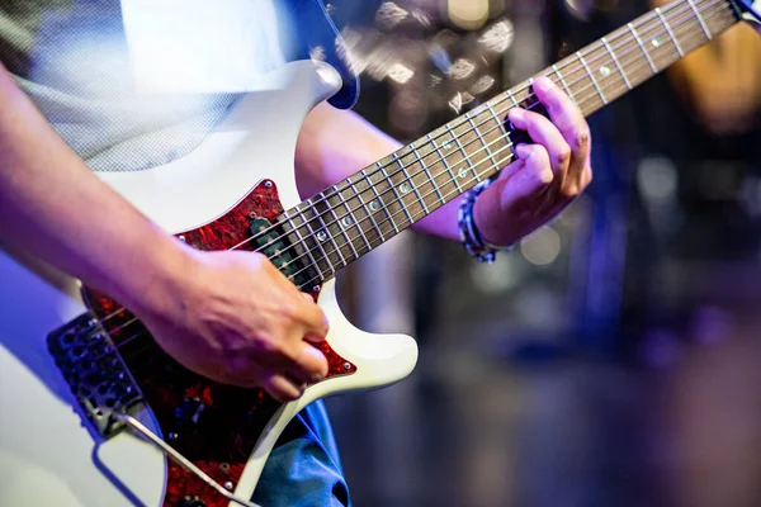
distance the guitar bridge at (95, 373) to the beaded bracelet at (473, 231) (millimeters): 358
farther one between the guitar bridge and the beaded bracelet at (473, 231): beaded bracelet
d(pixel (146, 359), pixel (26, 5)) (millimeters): 249
